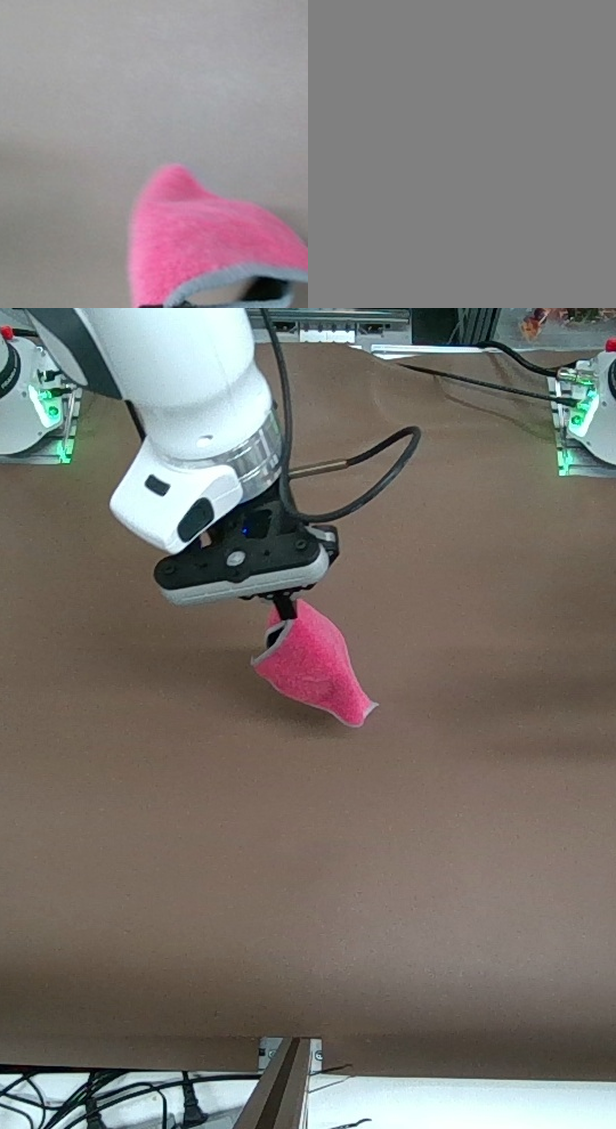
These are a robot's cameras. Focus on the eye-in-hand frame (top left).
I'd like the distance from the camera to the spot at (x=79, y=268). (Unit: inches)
Around 24.1 in

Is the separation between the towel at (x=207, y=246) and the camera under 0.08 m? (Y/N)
N

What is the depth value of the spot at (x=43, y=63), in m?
Around 0.627 m

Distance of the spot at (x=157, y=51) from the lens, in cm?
Around 59.0 cm

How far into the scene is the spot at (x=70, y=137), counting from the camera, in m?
Around 0.617 m

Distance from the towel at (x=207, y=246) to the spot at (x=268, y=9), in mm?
Around 430 mm

